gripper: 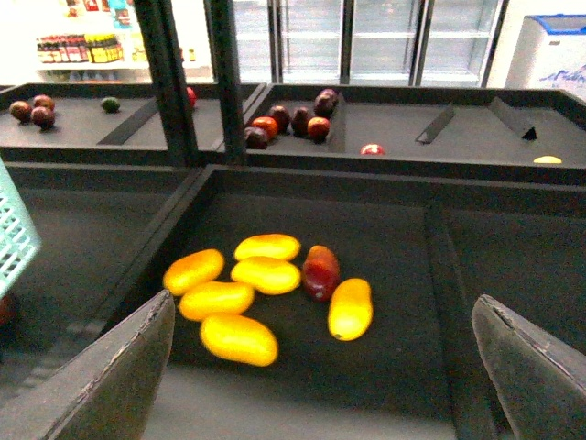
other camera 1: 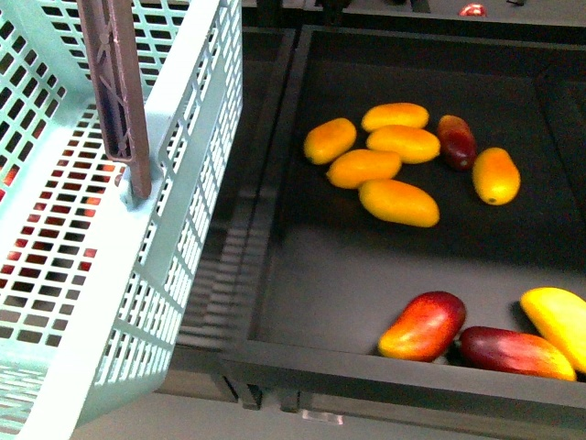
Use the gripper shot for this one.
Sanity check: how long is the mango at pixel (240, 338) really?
11.9 cm
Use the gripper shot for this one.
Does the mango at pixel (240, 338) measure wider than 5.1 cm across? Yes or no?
yes
